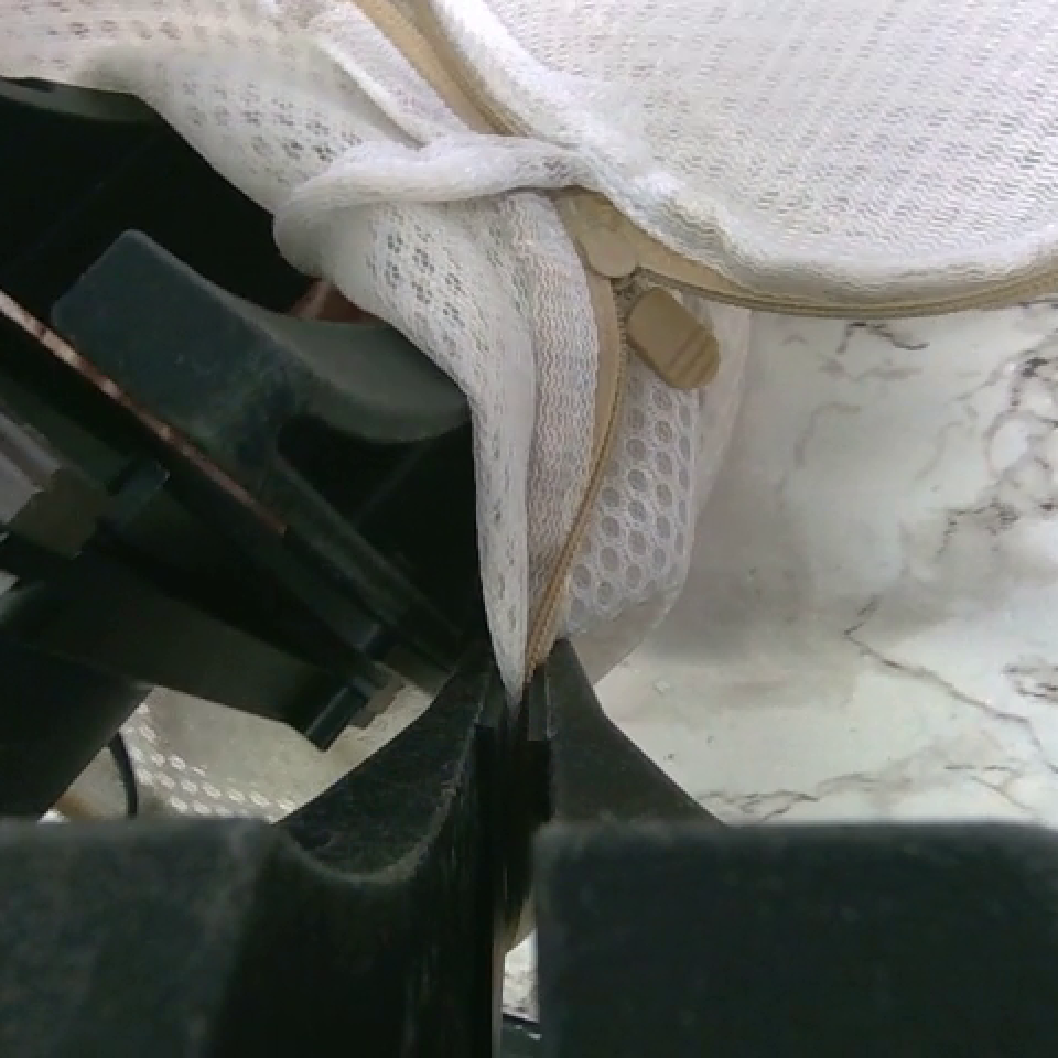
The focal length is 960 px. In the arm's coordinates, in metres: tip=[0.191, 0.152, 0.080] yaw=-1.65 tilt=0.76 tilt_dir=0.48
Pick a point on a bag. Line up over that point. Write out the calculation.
Bag: pixel (576, 175)
Going straight down, the gripper lands at: (676, 547)
Gap right in the image ≈ 0.008 m (measured parallel to the ground, though from here the point appears left of the landing spot)
Gap up in the image ≈ 0.071 m
Image right, in the arm's axes = (cos(yaw), sin(yaw)) = (cos(-1.65), sin(-1.65)) = (-0.079, -0.997)
Image up, in the arm's axes = (-sin(yaw), cos(yaw)) = (0.997, -0.079)
Move = gap right * image right + gap up * image up = 0.008 * (-0.079, -0.997) + 0.071 * (0.997, -0.079) = (0.070, -0.014) m
Goal = tip + move = (0.191, 0.152) + (0.070, -0.014) = (0.261, 0.138) m
Distance to move = sqrt(0.070^2 + (-0.014)^2) = 0.071 m
Lined up already (within 0.02 m)? 0.071 >= 0.02, so no
